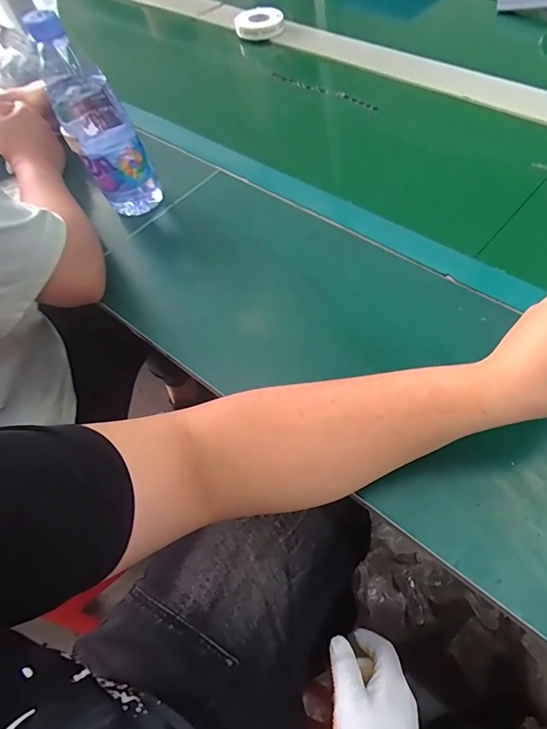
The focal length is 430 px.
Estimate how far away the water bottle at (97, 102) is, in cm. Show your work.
Endpoints: (37, 11), (141, 215)
True span ≈ 26.3 cm
Span in the image = √((141 - 37)² + (215 - 11)²) = 229 px
Distance from the camera = focal length × true span / span in the image = 430 × 26.3 / 229 = 49.4 cm
